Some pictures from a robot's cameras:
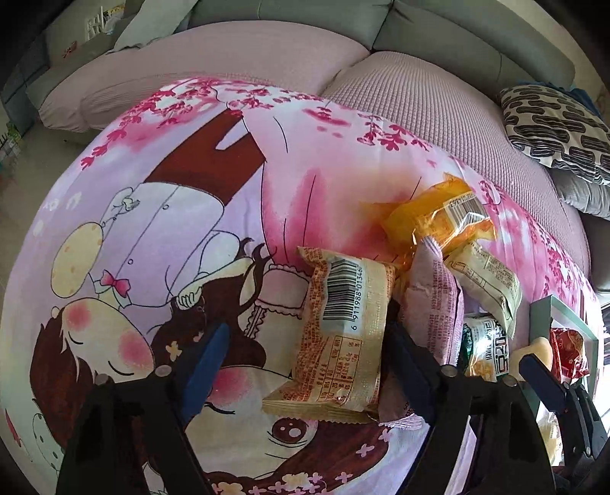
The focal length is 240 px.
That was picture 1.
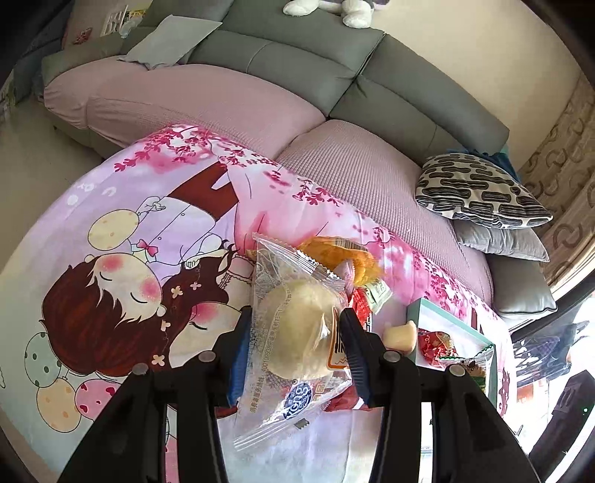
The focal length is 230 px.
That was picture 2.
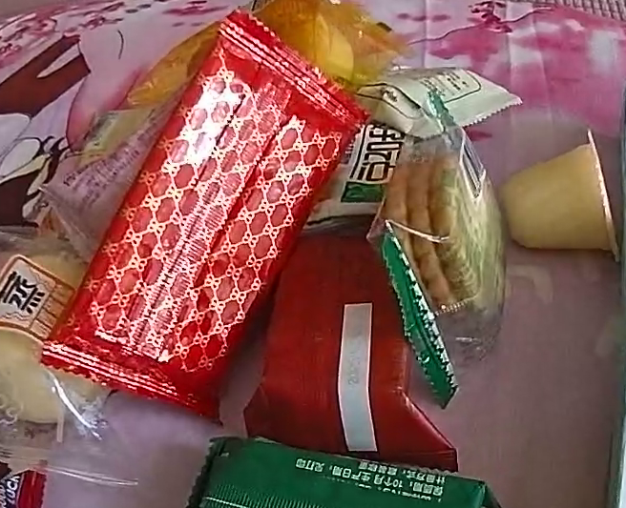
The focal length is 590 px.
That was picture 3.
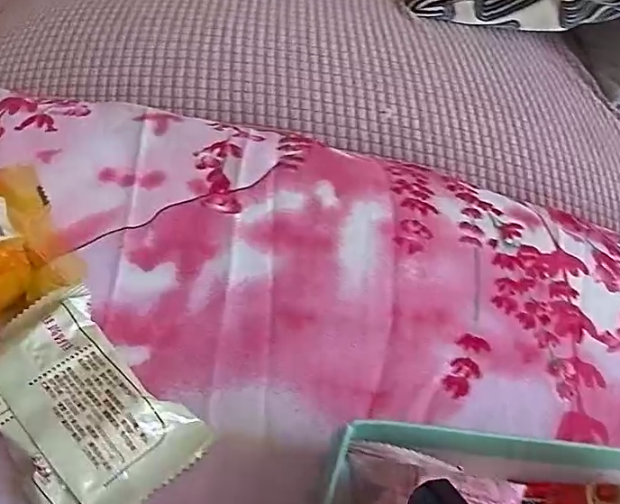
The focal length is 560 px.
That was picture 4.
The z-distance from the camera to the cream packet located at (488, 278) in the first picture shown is 13.2 centimeters.
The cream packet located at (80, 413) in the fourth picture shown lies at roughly 16.1 centimeters from the camera.
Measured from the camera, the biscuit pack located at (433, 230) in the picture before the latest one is 14.7 centimeters away.
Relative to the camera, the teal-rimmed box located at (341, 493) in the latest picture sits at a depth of 15.4 centimeters.
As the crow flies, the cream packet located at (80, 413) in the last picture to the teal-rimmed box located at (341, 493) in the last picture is 8.7 centimeters.
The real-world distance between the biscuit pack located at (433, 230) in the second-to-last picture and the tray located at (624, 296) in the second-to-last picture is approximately 5.8 centimeters.
